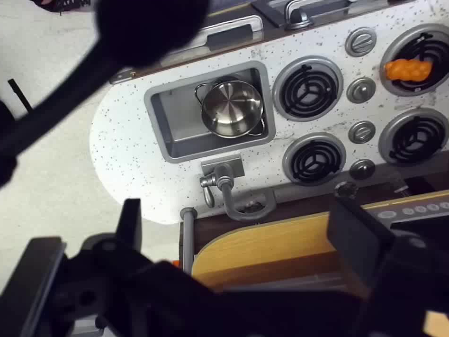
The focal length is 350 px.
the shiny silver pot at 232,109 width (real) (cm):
13.4
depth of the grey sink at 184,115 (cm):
78.7
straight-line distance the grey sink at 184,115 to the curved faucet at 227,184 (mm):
185
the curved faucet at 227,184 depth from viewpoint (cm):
73.6
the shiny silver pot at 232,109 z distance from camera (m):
0.743
